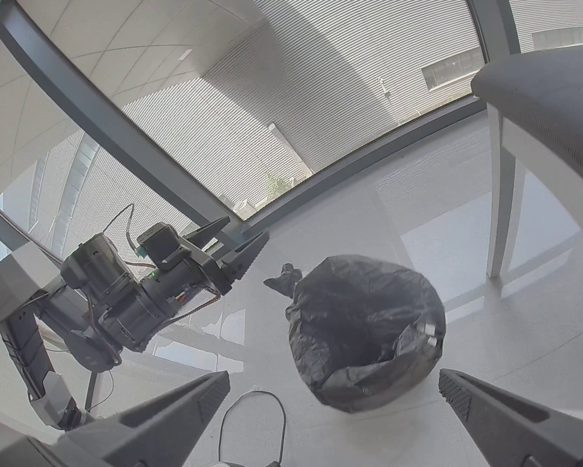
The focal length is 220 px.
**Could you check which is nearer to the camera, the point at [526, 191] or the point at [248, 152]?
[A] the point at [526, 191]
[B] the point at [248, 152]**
A

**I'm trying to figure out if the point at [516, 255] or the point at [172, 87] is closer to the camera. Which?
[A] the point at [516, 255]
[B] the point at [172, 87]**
A

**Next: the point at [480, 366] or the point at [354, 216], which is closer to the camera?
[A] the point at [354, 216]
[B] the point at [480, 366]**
B

